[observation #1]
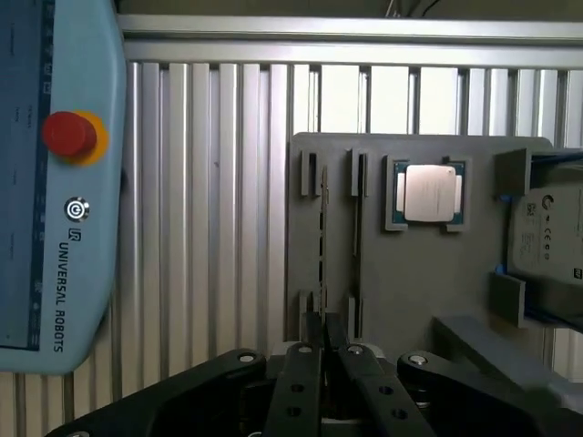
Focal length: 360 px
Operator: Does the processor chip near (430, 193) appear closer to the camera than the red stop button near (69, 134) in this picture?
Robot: no
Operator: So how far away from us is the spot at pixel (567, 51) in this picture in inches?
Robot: approx. 11 inches
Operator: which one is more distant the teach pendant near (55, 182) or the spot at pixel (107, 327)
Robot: the spot at pixel (107, 327)
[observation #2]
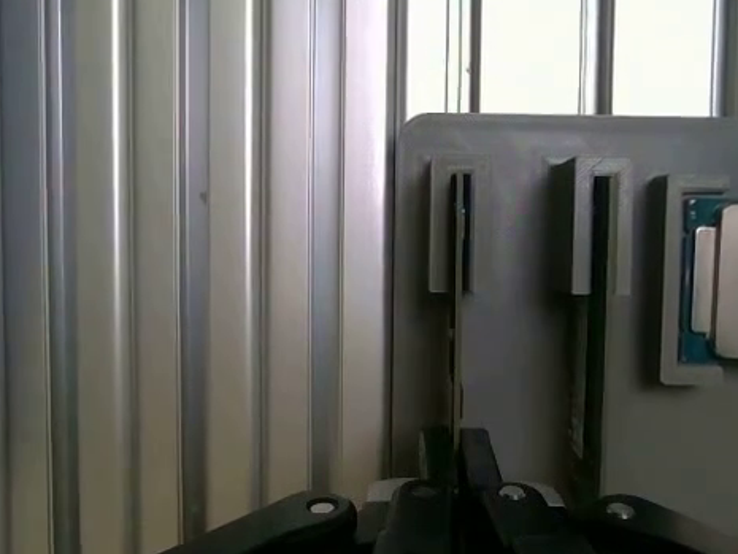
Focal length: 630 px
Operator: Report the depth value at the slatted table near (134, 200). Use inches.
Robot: approx. 8 inches
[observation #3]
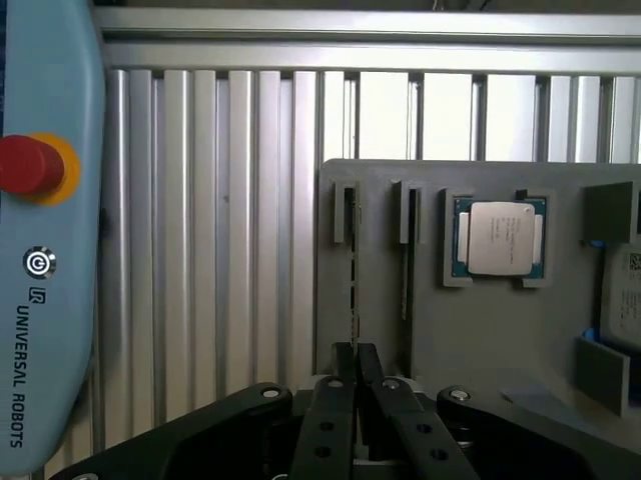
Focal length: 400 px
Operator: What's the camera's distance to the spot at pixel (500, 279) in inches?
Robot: approx. 9 inches
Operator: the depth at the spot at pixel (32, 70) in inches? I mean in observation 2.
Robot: approx. 8 inches
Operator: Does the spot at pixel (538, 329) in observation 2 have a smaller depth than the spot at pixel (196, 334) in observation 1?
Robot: yes
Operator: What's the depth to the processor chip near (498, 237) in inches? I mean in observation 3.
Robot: approx. 9 inches
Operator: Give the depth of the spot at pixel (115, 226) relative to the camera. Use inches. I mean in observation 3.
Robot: approx. 10 inches
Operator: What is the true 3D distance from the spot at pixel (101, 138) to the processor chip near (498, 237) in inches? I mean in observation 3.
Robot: approx. 9 inches
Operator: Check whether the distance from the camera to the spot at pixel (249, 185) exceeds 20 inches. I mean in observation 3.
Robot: no
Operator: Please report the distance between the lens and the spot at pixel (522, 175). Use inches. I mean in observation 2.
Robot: approx. 7 inches
